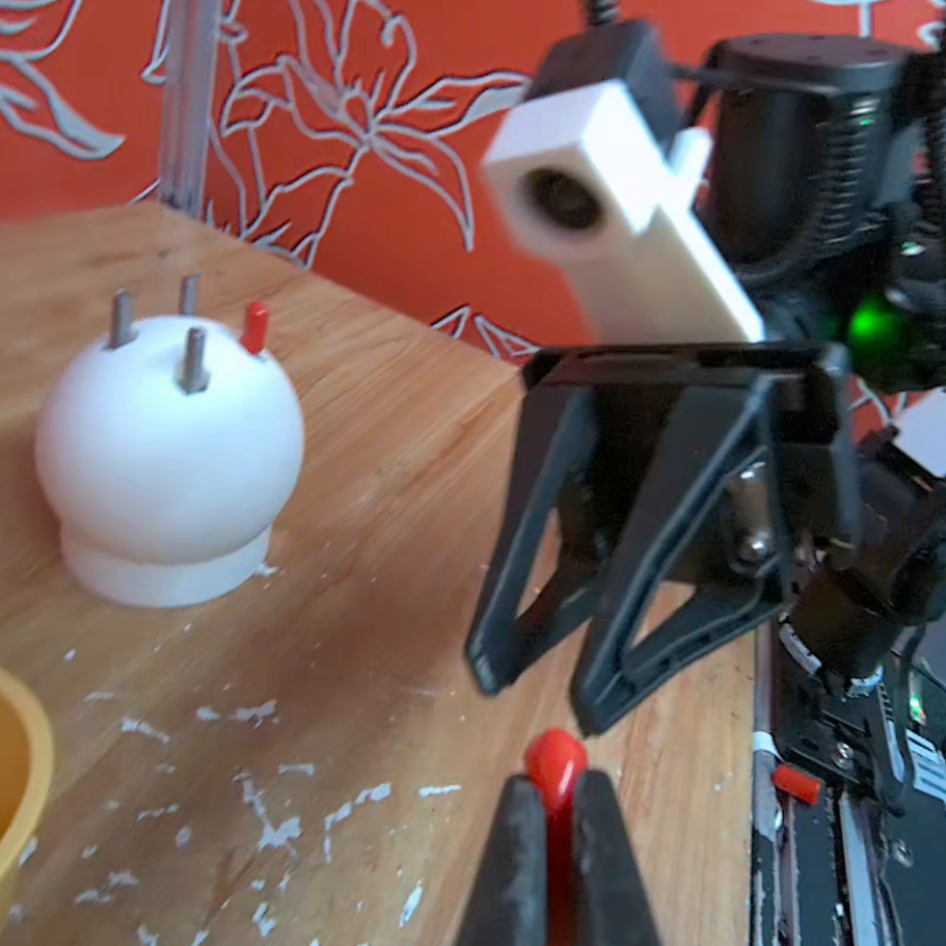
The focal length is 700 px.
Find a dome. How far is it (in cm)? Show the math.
Position in the image: (166, 448)
Edge pixels: (169, 317), (169, 605)
Span in pixels = 605 − 317 = 288 px
Physical span ≈ 13.3 cm
Depth = focal length × physical span / span in pixels = 700 × 13.3 / 288 = 32.3 cm
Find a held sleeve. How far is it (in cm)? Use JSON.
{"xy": [553, 767], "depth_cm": 9.0}
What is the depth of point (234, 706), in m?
0.318
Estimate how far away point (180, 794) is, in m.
0.278
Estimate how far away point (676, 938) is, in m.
0.296
